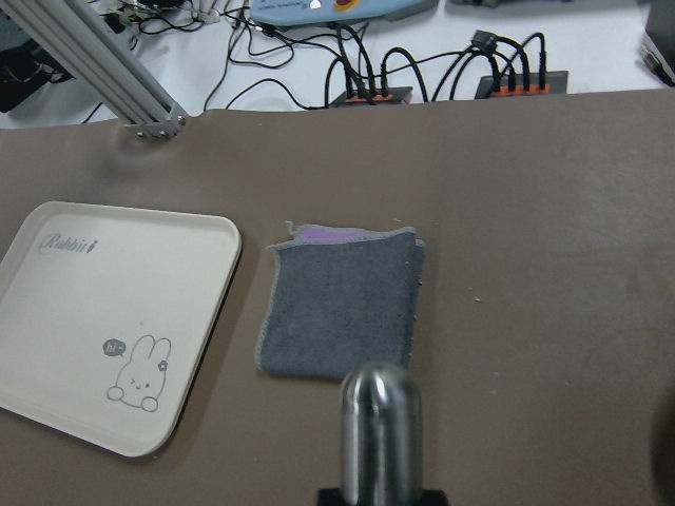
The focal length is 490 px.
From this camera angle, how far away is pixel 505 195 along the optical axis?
0.39 meters

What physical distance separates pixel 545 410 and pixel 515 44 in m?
0.36

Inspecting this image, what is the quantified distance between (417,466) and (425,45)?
1.991 ft

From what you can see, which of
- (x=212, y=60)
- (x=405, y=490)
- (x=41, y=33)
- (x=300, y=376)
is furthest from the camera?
(x=212, y=60)

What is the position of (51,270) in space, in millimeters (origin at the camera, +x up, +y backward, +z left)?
(-21, -535, 316)

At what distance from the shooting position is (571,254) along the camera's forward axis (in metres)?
0.35

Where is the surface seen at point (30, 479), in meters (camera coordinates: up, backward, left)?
(-0.202, -0.429, 0.273)

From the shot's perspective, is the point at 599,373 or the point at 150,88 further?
the point at 150,88

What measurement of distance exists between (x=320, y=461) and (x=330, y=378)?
0.191 feet

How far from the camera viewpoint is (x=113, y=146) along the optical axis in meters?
0.59

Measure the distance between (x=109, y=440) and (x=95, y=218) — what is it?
0.25 m

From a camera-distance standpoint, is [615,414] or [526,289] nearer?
[615,414]

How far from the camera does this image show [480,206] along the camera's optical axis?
39.4 cm

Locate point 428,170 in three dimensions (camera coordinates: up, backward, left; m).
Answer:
(0.071, -0.425, -0.078)

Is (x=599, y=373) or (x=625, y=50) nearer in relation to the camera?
(x=599, y=373)

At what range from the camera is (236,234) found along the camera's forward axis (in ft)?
1.49

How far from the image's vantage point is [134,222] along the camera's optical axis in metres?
0.52

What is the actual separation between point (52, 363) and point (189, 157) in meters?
0.25

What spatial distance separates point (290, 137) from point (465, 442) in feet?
1.08

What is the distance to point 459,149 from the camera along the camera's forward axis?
42.4 centimetres

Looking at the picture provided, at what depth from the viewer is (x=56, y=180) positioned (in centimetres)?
60.8

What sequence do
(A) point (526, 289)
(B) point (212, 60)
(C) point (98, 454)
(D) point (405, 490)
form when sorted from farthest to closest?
(B) point (212, 60) → (C) point (98, 454) → (A) point (526, 289) → (D) point (405, 490)

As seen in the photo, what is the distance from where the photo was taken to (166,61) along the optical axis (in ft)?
2.71
